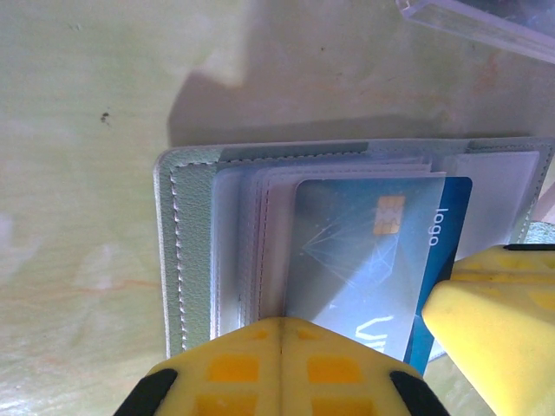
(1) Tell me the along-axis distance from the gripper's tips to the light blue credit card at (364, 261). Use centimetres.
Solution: 0.5
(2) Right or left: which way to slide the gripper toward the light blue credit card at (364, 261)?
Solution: right
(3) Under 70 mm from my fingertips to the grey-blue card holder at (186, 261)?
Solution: Yes.
